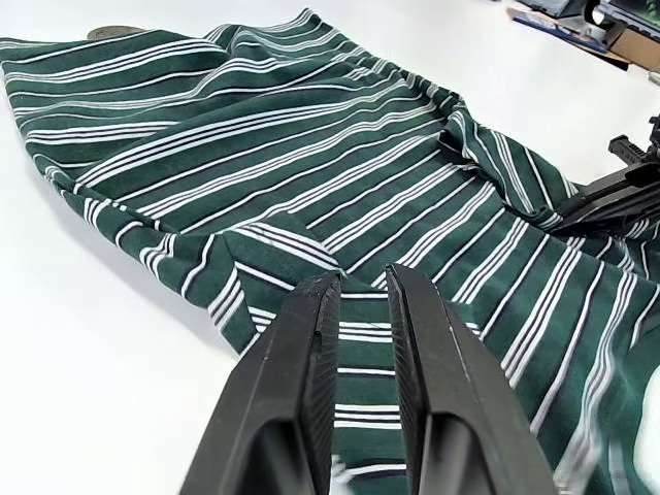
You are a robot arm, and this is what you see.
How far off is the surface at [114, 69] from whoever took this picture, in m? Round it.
0.25 m
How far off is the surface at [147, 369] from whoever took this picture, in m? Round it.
0.14 m
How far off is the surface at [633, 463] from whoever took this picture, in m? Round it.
0.14 m
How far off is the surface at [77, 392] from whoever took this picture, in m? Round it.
0.13 m
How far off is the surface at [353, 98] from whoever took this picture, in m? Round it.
0.33 m
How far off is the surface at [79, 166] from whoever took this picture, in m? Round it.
0.19 m
